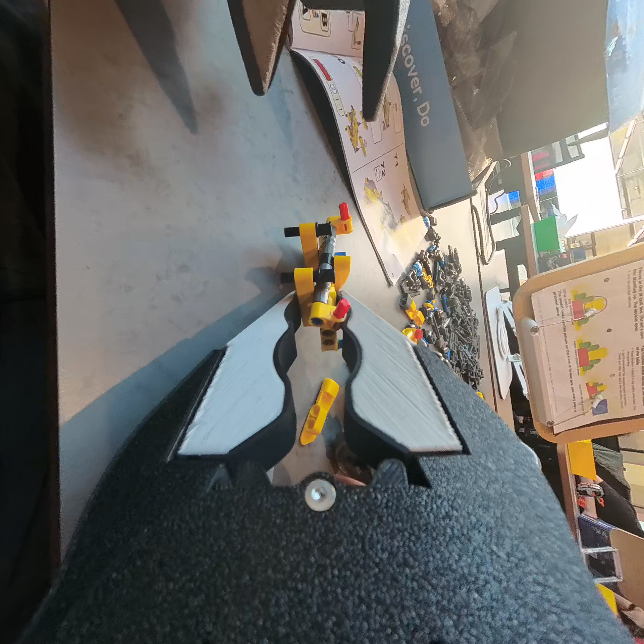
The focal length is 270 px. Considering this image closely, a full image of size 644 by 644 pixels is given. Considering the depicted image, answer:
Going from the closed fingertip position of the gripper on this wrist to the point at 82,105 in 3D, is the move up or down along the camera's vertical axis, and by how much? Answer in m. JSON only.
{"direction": "up", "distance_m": 0.060}

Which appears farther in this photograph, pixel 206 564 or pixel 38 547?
pixel 38 547

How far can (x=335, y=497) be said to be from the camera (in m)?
0.052

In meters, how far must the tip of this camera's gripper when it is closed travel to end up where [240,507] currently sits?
0.115

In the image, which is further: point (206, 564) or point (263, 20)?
point (263, 20)

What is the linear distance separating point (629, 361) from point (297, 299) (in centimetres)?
60.5

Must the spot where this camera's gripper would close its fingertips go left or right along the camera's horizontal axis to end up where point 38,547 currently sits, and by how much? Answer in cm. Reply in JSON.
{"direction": "left", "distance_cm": 7.9}

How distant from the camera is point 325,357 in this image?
6.73 inches

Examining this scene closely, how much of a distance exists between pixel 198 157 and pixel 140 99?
2.6 cm

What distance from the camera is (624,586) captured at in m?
1.317

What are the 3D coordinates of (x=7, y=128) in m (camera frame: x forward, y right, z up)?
(0.095, -0.111, 0.068)

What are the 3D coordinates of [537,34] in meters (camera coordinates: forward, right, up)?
(0.251, 0.200, 0.267)

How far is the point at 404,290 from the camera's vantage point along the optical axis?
10.24 inches

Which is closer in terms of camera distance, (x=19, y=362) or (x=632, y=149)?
(x=19, y=362)

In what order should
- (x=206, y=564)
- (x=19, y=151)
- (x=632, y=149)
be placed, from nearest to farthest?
(x=206, y=564)
(x=19, y=151)
(x=632, y=149)

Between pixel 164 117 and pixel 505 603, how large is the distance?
0.173 m

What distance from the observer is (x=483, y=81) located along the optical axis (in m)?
0.286

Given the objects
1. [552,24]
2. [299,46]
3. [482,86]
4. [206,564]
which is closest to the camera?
[206,564]

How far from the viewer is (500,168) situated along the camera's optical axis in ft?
5.618

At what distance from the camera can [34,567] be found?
0.246ft

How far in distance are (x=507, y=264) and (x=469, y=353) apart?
1676 mm

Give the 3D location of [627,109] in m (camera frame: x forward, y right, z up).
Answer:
(0.219, 0.248, 0.172)

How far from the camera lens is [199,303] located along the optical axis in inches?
4.54

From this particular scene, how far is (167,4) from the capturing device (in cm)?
11.8

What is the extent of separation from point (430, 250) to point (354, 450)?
0.989ft

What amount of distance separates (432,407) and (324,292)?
61 millimetres

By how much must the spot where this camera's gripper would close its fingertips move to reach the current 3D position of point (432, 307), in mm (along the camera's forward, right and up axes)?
(145, 122, 2)
